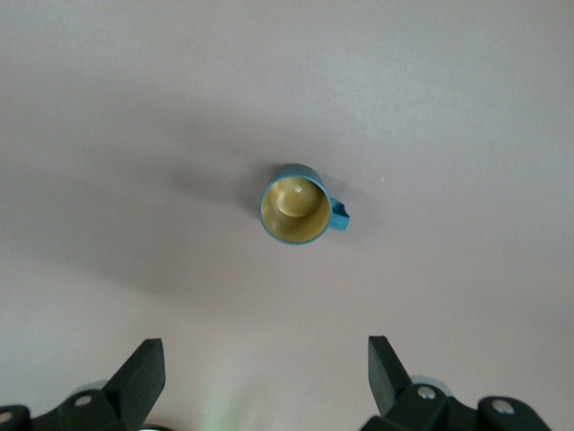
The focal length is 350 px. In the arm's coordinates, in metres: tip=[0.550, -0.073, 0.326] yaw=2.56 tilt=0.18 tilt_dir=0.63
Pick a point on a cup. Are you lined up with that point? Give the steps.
Cup: pixel (298, 210)
Going straight down, the gripper lands at: (293, 194)
Gap right in the image: about 0.006 m
Gap up in the image: about -0.022 m
Image right, in the arm's axes = (cos(yaw), sin(yaw)) = (cos(2.56), sin(2.56)) = (-0.836, 0.549)
Image up, in the arm's axes = (-sin(yaw), cos(yaw)) = (-0.549, -0.836)
Move = gap right * image right + gap up * image up = 0.006 * (-0.836, 0.549) + (-0.022) * (-0.549, -0.836) = (0.007, 0.022) m
New position = tip + move = (0.550, -0.073) + (0.007, 0.022) = (0.557, -0.051) m
Length of the move = sqrt(0.007^2 + 0.022^2) = 0.023 m
Lined up (within 0.02 m)? 0.023 >= 0.02, so no
